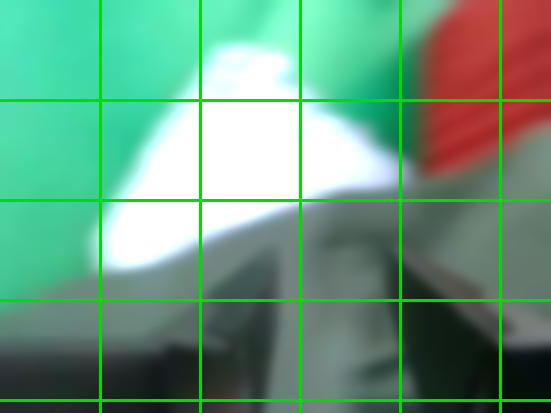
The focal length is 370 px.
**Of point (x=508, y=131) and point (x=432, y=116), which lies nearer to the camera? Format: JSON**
{"estimate": "point (x=508, y=131)"}

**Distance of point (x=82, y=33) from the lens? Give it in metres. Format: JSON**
{"estimate_m": 0.339}

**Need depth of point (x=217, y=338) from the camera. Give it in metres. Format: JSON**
{"estimate_m": 0.058}

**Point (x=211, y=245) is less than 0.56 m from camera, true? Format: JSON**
{"estimate": true}

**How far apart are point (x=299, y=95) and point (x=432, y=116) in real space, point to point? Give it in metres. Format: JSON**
{"estimate_m": 0.213}

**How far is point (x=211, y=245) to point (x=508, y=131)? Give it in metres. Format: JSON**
{"estimate_m": 0.284}

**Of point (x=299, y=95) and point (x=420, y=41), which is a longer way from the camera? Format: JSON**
{"estimate": "point (x=420, y=41)"}

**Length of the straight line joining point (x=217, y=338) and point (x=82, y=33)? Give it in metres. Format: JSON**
{"estimate_m": 0.369}

